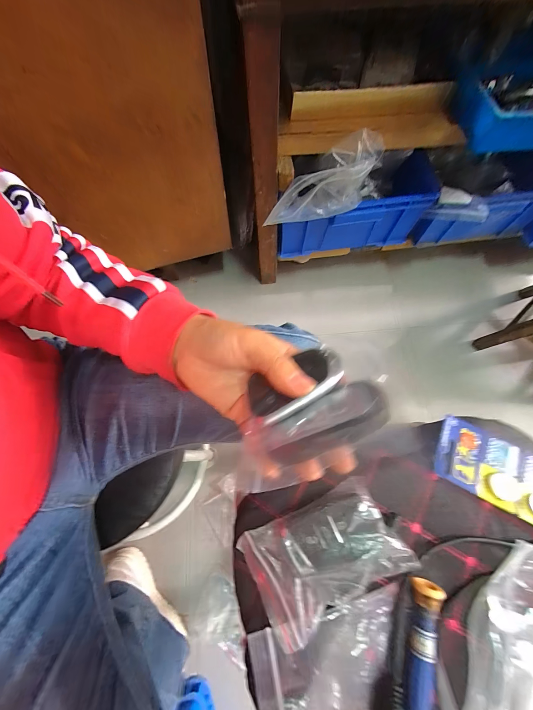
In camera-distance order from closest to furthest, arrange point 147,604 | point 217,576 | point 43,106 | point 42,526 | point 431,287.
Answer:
point 42,526
point 43,106
point 147,604
point 217,576
point 431,287

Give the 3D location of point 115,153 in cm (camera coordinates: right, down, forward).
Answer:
(-22.3, -29.7, 40.6)

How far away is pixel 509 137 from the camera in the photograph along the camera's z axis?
437 millimetres

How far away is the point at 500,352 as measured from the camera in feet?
2.37

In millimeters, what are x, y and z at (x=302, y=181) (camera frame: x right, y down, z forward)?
(65, -314, 498)

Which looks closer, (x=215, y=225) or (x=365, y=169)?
(x=365, y=169)

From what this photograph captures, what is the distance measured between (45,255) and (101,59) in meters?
0.27

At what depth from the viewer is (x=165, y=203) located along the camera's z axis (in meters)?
0.50

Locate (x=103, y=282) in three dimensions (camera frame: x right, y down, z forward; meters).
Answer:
(-0.138, -0.062, 0.234)

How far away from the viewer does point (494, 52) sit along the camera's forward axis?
50.9 centimetres

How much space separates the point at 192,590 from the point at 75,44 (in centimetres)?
88.1

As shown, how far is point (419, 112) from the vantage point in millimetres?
466

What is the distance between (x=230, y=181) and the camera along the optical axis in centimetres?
77.9

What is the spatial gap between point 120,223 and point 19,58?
227 mm

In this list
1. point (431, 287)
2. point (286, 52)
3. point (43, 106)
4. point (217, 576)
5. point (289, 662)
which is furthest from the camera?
point (431, 287)

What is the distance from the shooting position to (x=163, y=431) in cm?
31.0

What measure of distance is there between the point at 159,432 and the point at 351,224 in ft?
1.89

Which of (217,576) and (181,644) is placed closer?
(181,644)

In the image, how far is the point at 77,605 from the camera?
0.984 ft

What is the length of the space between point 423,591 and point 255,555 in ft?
0.36

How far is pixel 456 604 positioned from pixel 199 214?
618mm

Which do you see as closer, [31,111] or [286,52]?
[31,111]

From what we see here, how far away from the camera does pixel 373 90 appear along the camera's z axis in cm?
44.9
